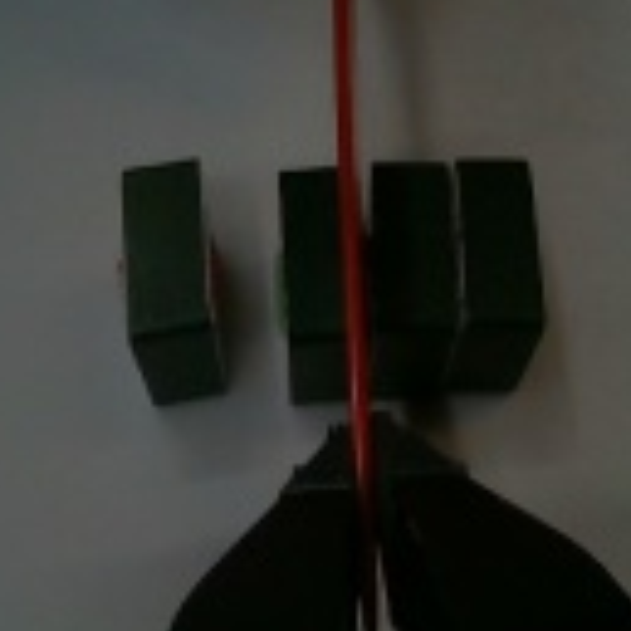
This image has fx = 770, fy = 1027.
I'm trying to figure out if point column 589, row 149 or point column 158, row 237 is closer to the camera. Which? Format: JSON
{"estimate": "point column 158, row 237"}
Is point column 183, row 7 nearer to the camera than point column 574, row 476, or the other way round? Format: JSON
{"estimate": "point column 574, row 476"}
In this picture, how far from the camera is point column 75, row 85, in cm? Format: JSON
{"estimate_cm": 24.1}
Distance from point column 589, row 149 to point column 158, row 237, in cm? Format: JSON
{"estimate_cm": 13.7}
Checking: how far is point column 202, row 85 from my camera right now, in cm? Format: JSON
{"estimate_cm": 24.2}
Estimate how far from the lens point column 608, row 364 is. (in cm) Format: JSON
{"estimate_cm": 21.8}
